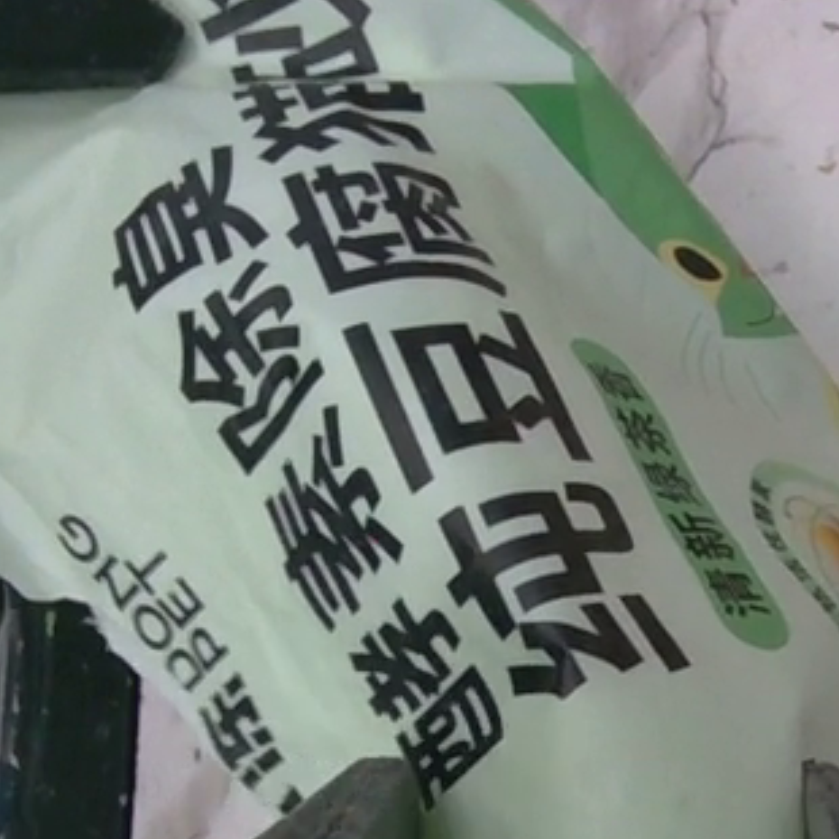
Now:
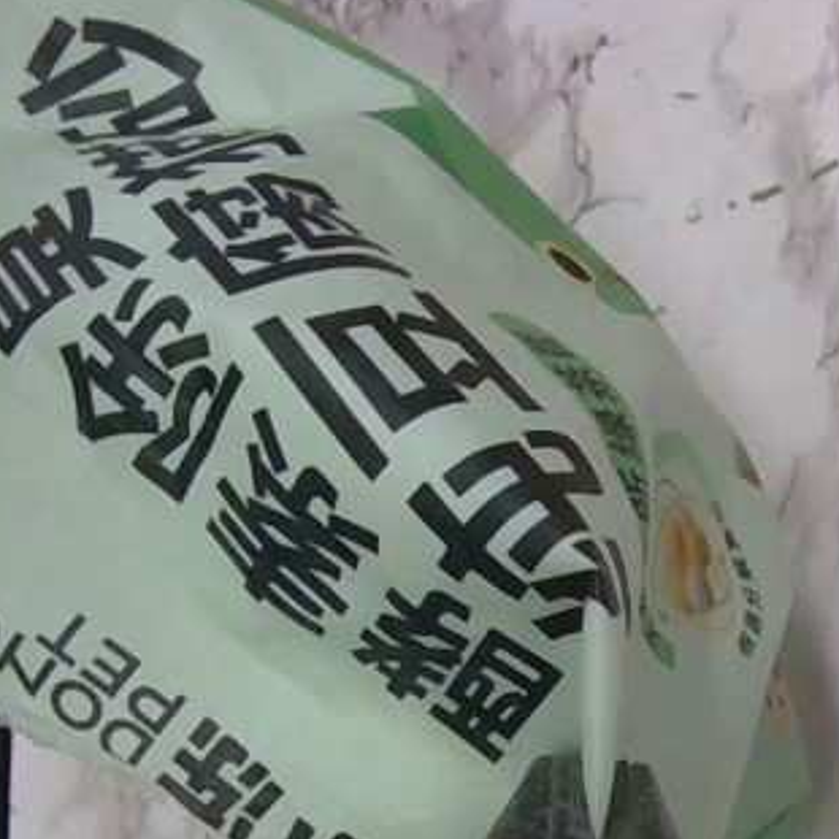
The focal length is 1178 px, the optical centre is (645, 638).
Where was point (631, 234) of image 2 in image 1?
[759, 179]
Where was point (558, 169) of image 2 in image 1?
[691, 101]
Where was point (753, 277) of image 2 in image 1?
out of view
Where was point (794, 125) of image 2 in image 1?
out of view
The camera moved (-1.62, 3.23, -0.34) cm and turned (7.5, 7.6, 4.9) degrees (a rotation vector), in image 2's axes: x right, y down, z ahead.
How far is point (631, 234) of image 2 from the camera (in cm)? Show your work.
In image 1: (759, 179)
Lens distortion: small
With the camera's turn undone = (759, 179) rotated by (-7.5, -7.6, -4.9) degrees = (569, 349)
Disparity in y = 349 - 234 = 115 px
Pixels from centre = 349 - 638 = -289 px
Depth = (focal length · move down - pixels from centre · move ahead) / disparity = (1178 · 3.23 - (-289) · (-0.34)) / 115 = (3804.94 - 98.26) / 115 = 3706.68 / 115 = 32.2 cm
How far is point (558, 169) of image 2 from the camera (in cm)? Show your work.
In image 1: (691, 101)
Lens distortion: small
With the camera's turn undone = (691, 101) rotated by (-7.5, -7.6, -4.9) degrees = (498, 280)
Disparity in y = 280 - 169 = 111 px
Pixels from centre = 280 - 638 = -358 px
Depth = (focal length · move down - pixels from centre · move ahead) / disparity = (1178 · 3.23 - (-358) · (-0.34)) / 111 = (3804.94 - 121.72) / 111 = 3683.22 / 111 = 33.2 cm
